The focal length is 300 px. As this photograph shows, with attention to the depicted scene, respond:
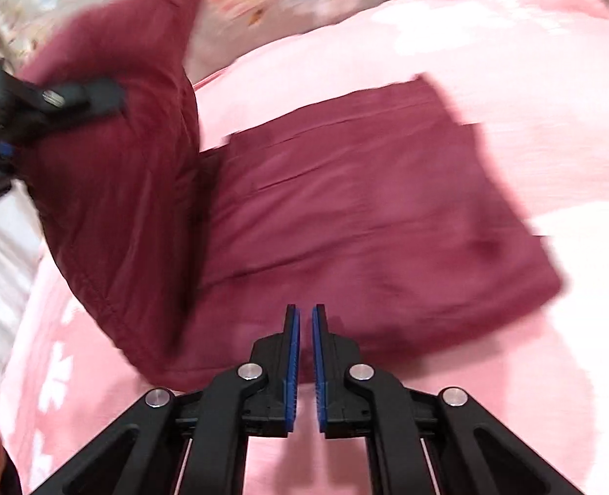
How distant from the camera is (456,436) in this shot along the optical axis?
0.052m

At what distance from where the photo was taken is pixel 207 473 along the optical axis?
0.044 metres

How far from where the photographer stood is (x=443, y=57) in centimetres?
31.7

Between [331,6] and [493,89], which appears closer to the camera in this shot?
[493,89]

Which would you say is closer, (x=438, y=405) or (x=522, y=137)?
(x=438, y=405)

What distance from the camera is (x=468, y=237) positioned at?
150mm

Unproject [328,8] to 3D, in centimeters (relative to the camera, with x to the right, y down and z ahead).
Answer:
(5.3, -52.6, 50.8)

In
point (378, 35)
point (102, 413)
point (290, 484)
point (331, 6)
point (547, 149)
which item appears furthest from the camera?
point (331, 6)

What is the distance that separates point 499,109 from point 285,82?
0.347 meters

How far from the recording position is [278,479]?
0.461ft

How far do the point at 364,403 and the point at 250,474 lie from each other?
0.454ft

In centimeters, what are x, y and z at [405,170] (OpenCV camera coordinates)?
(7.1, -5.4, 19.8)

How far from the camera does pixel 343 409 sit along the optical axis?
6.8 cm

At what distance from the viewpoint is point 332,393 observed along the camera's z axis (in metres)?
0.073

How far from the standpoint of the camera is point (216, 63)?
24.08 inches

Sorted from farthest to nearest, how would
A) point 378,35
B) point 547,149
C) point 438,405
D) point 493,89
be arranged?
point 378,35, point 493,89, point 547,149, point 438,405

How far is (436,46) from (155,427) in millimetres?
497

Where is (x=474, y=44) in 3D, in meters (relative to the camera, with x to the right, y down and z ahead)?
(0.245, -0.288, 0.308)

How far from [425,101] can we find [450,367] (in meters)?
0.231

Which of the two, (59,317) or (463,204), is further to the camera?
(59,317)

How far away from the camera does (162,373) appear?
184mm

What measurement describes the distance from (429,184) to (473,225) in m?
0.045
